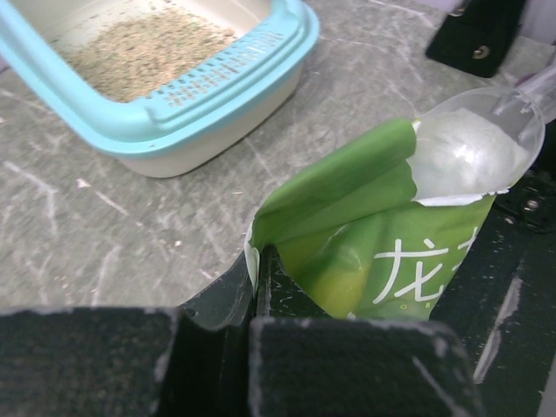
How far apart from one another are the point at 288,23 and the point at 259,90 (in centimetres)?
10.2

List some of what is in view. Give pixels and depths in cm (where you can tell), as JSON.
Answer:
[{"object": "green pouch", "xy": [365, 252], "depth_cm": 15.9}, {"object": "clear scoop", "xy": [470, 151]}]

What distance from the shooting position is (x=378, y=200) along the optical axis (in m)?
0.15

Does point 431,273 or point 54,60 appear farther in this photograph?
point 54,60

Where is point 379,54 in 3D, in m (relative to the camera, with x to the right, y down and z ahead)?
(0.161, -0.244, 0.542)

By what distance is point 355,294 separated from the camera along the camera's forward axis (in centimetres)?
15.9

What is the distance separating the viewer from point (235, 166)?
0.44 m

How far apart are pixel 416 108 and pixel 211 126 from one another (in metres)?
0.30

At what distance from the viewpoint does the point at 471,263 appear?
1.200 ft

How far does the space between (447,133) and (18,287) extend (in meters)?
0.44

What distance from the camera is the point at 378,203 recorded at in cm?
15.7

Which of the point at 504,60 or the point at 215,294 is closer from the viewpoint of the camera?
the point at 215,294

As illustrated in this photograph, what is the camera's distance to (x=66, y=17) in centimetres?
59.7

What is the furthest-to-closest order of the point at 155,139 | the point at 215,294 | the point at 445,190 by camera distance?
the point at 155,139, the point at 445,190, the point at 215,294

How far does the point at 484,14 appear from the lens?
0.45m

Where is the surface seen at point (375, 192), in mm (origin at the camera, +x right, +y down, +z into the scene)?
(42, -7, 150)

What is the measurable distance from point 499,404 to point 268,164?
13.41 inches

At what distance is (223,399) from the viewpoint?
0.06 m
